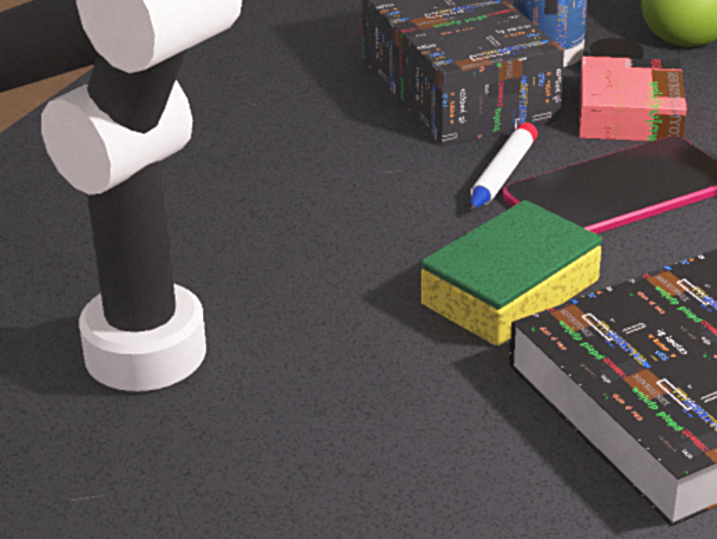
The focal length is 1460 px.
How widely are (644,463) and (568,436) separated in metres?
0.06

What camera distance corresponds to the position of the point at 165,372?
33.41 inches

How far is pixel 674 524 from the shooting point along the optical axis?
759 millimetres

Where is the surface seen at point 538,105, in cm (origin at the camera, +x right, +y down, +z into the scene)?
(13.6, -12.4, 110.0)

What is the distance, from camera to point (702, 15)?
3.838 feet

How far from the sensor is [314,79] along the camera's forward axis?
117.9cm

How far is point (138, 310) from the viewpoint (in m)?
0.84

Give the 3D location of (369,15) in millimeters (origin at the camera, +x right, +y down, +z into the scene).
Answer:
(9, -203, 1165)

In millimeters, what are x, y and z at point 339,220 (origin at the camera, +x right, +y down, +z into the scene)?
(-13, -34, 1005)

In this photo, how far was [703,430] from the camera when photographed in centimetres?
76.9

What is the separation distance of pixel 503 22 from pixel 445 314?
31.0 centimetres

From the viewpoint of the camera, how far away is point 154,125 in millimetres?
773

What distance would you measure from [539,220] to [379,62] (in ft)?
0.94

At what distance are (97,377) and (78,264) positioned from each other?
131 mm

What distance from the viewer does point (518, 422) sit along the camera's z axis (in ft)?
2.72

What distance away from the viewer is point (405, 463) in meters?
0.80
